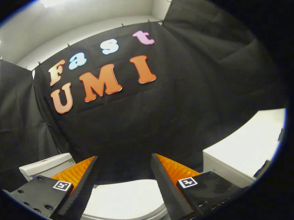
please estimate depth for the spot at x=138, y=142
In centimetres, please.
108 cm

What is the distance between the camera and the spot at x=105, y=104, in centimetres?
104 cm

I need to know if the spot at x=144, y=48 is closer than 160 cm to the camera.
Yes

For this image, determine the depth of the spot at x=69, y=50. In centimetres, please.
98 cm

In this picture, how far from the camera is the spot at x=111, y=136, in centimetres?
106 cm

